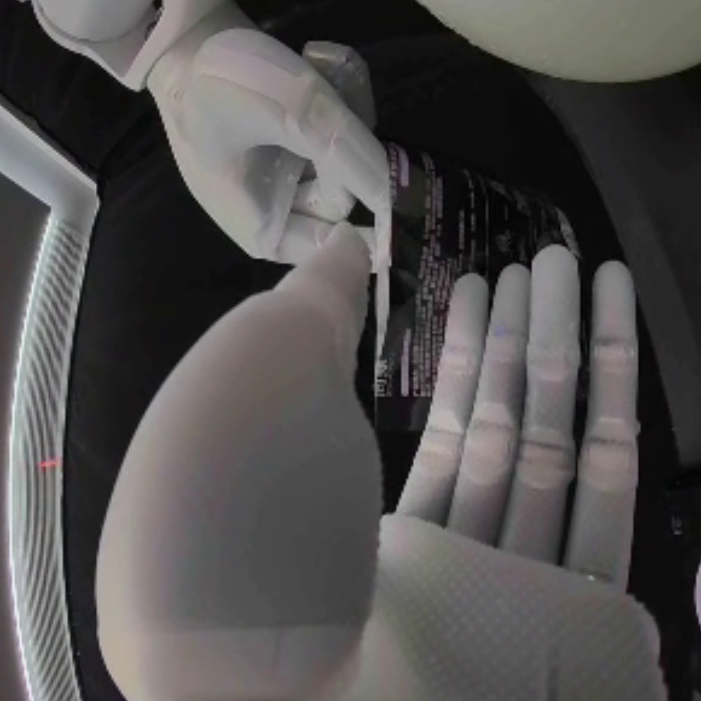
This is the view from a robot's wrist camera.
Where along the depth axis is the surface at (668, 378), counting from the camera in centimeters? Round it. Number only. 16
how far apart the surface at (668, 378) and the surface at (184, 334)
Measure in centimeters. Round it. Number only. 90
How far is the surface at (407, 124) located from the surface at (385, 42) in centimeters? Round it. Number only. 27
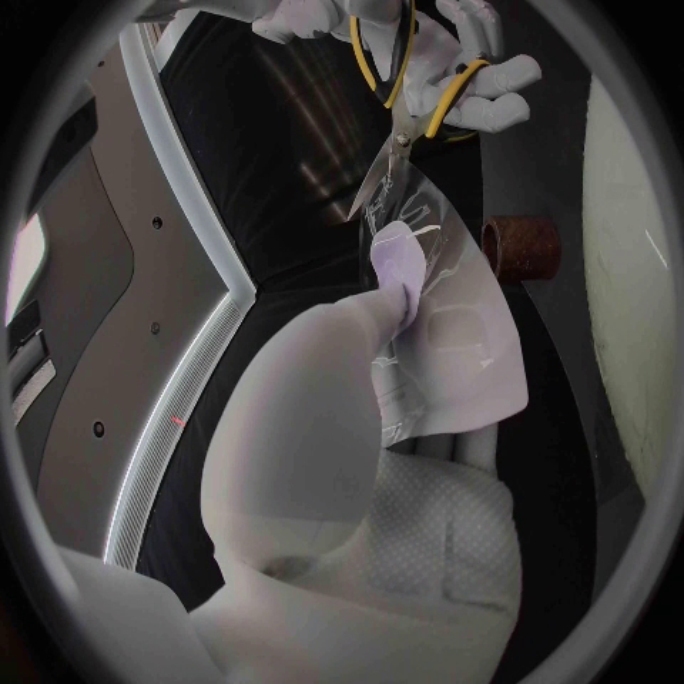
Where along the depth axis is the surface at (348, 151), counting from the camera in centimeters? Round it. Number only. 80
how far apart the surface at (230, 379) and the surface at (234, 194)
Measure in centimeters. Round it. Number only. 96
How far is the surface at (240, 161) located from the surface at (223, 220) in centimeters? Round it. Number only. 39
